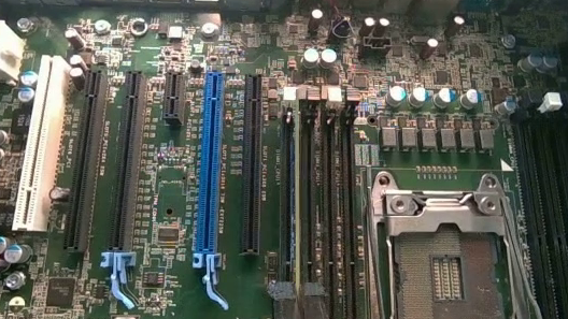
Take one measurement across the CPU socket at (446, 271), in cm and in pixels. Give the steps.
True span ~ 7.6 cm
Opposite edges: (373, 270), (526, 273)
Apparent span = sqrt((526 - 373)**2 + (273 - 270)**2) = 153 px
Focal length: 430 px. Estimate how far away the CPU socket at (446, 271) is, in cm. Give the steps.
Distance from the camera = focal length * true span / apparent span = 430 * 7.6 / 153 = 21.4 cm
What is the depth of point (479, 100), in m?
0.226
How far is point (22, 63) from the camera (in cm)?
22.6
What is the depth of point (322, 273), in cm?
20.3
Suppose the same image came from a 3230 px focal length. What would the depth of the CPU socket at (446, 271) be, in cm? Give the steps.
Distance from the camera = focal length * true span / apparent span = 3230 * 7.6 / 153 = 160.4 cm
